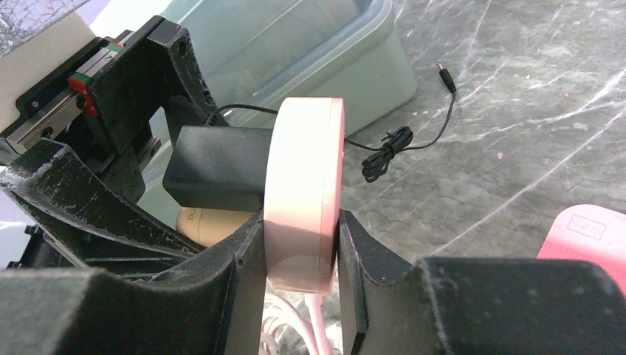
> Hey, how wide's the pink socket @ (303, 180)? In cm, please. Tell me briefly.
For the pink socket @ (303, 180), the width is 2.8 cm.
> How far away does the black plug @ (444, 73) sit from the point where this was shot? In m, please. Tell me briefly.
The black plug @ (444, 73) is at a depth of 0.315 m.
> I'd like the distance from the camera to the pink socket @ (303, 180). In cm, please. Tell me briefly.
In camera coordinates, the pink socket @ (303, 180) has a depth of 12.2 cm.
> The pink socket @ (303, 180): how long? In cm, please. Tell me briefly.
The overall length of the pink socket @ (303, 180) works out to 8.4 cm.
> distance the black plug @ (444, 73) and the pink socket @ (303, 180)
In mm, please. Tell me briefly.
The real-world distance between the black plug @ (444, 73) and the pink socket @ (303, 180) is approximately 254 mm.
